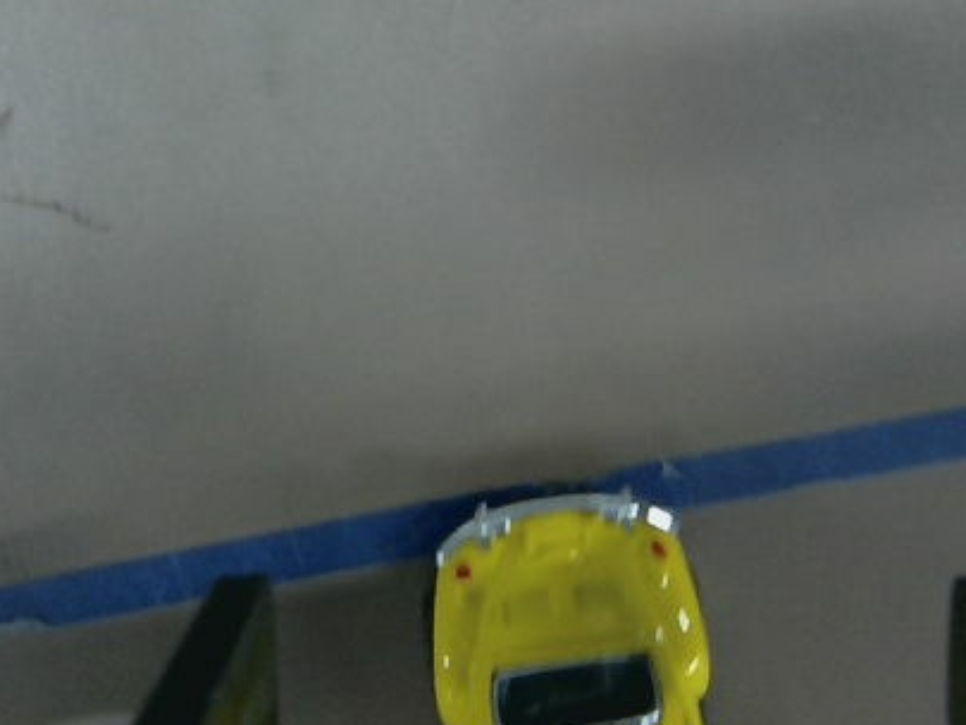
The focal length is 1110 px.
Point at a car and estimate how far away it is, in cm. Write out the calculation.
Position in the image: (571, 657)
Edge pixels: (432, 634), (704, 634)
Size in pixels = 704 − 432 = 272 px
True size ≈ 4.4 cm
Depth = focal length × true size / size in pixels = 1110 × 4.4 / 272 = 18.0 cm
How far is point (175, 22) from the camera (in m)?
0.185
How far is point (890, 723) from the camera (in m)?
0.211
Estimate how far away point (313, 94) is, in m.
0.188
